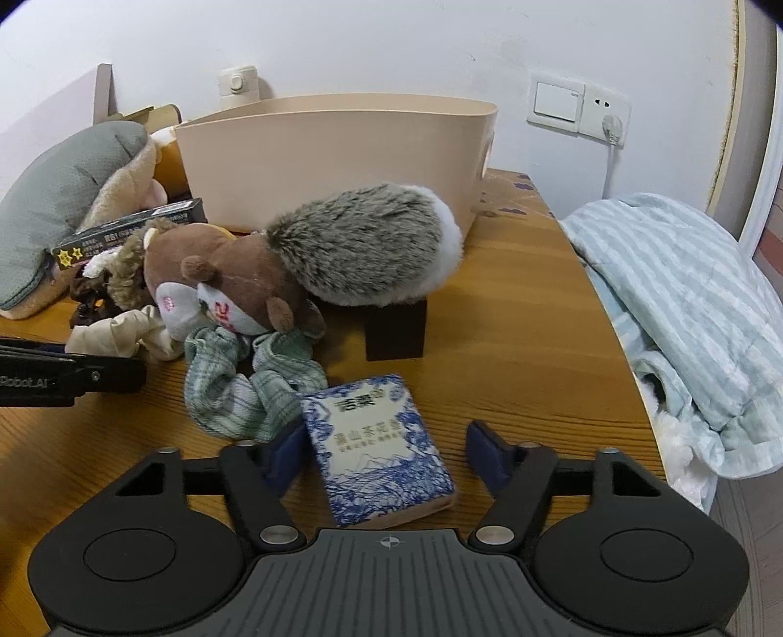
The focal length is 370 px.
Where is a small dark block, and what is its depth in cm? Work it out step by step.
Pixel: (396, 328)
Edges: (364, 332), (425, 328)
Size in the image = sqrt((425 - 364)**2 + (332 - 328)**2) = 61 px
Physical size ~ 3.2 cm
Depth = focal length * physical size / size in the image = 370 * 3.2 / 61 = 19.4 cm
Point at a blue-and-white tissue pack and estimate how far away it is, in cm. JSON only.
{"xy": [379, 441], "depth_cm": 14.1}
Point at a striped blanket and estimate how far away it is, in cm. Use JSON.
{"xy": [685, 304], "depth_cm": 25.9}
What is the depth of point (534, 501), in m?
0.068
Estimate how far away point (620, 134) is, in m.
0.412
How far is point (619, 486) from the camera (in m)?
0.074
